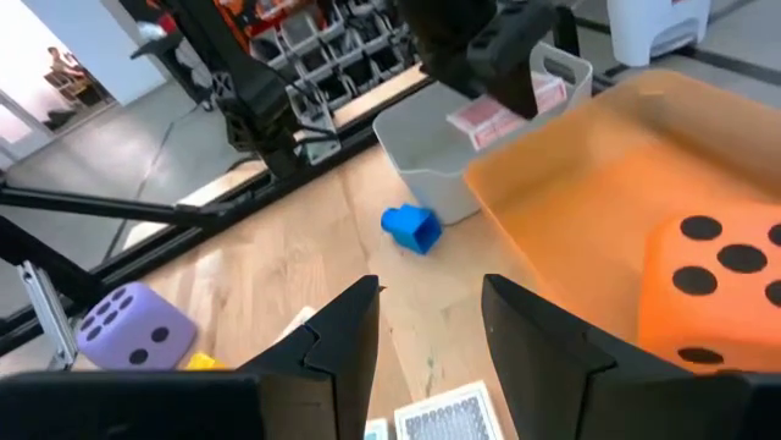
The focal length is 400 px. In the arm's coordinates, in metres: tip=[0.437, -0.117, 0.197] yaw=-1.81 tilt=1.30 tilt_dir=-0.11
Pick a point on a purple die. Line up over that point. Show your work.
Purple die: pixel (137, 331)
Going straight down, the gripper lands: below the image
Error right in the image ≈ -0.343 m
Error up in the image ≈ 0.164 m
Image right, in the arm's axes = (cos(yaw), sin(yaw)) = (cos(-1.81), sin(-1.81)) = (-0.237, -0.972)
Image up, in the arm's axes = (-sin(yaw), cos(yaw)) = (0.972, -0.237)
Move = error right × image right + error up × image up = -0.343 × (-0.237, -0.972) + 0.164 × (0.972, -0.237) = (0.241, 0.295) m
Goal = tip + move = (0.437, -0.117) + (0.241, 0.295) = (0.678, 0.178) m
Length of the move = √(0.241² + 0.295²) = 0.381 m
Lined up before the move (within 0.02 m)? 0.381 ≥ 0.02, so no
